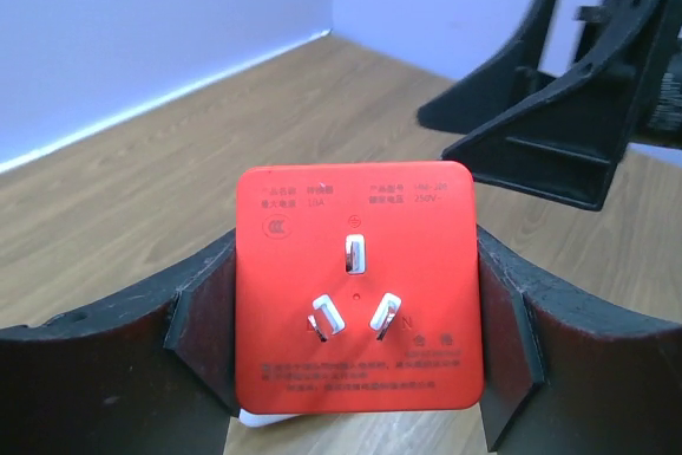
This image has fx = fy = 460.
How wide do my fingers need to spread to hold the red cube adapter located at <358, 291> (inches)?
About 2.4 inches

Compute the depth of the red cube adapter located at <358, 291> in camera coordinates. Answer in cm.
About 11.3 centimeters

